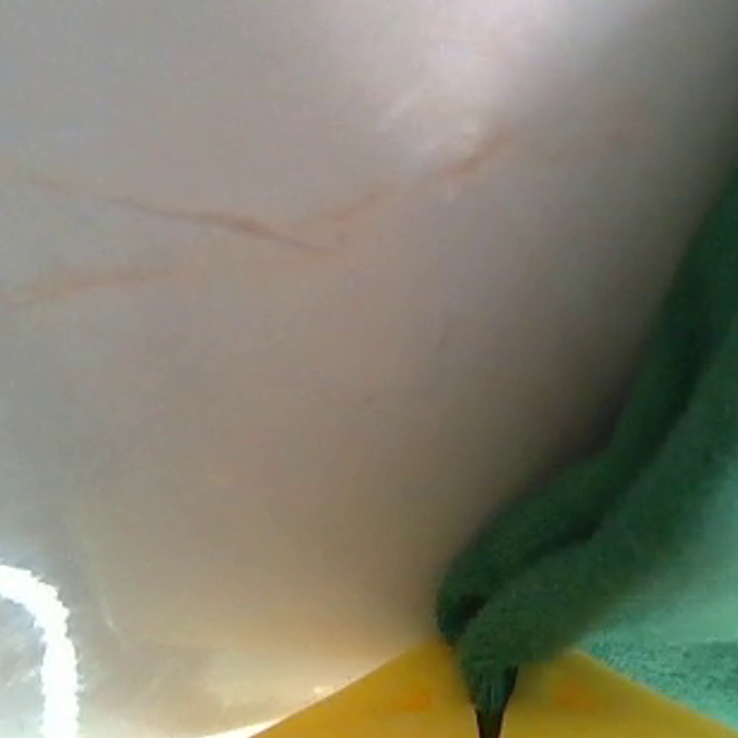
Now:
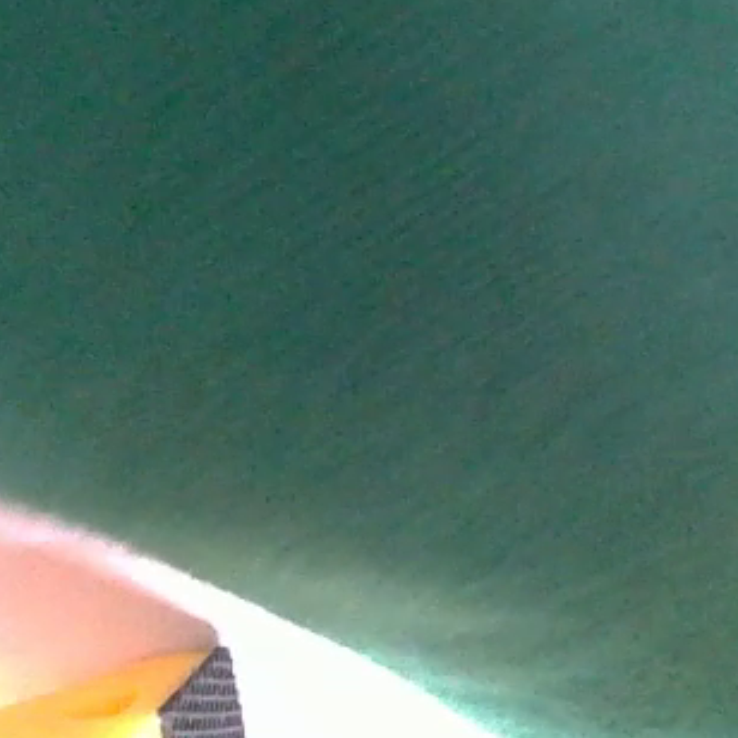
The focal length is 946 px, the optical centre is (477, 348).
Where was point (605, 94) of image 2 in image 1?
out of view
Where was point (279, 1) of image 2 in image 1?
out of view
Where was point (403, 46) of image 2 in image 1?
out of view
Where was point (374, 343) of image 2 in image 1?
out of view
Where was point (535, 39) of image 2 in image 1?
out of view
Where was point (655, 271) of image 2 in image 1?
out of view
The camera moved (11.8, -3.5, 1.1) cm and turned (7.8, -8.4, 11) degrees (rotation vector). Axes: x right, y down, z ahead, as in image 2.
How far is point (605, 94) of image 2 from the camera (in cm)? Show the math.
Same point in image 1: out of view, so can't triangulate
Estimated depth ~ 7.6 cm
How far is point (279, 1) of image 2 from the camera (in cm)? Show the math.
Same point in image 1: out of view, so can't triangulate
Estimated depth ~ 6.5 cm
